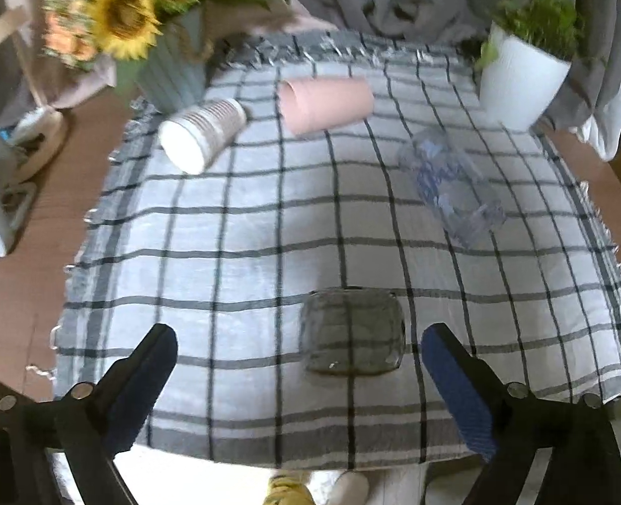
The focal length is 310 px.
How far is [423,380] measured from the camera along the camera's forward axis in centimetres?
23.8

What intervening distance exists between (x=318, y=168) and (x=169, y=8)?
10.15 inches

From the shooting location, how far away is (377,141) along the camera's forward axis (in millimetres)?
374

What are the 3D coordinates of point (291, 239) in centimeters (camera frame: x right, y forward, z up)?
(-1.9, 30.7, 1.3)

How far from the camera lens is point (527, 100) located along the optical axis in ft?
1.117

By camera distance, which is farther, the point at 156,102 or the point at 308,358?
the point at 156,102

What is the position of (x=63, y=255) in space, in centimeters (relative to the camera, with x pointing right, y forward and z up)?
(-31.7, 30.5, -0.7)

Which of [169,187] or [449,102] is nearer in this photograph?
[169,187]

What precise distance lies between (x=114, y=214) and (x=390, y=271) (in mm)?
325

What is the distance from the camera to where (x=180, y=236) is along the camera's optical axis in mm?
308

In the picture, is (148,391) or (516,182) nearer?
(148,391)

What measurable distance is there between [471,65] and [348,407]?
0.593 meters

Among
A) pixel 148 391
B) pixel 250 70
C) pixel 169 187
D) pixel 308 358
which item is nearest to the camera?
pixel 148 391

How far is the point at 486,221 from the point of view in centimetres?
25.6

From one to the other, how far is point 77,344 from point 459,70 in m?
0.722

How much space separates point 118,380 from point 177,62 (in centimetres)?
42.2

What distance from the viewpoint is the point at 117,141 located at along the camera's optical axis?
1.312ft

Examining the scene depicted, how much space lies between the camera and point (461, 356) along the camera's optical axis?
0.290 ft

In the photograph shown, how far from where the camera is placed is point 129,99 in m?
0.458

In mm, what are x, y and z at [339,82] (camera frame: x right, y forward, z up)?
(38, 340, 209)

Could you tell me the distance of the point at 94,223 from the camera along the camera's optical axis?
32.0 cm

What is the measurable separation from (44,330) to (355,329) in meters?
0.355

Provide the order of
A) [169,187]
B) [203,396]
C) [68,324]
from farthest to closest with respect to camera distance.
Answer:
[169,187]
[68,324]
[203,396]
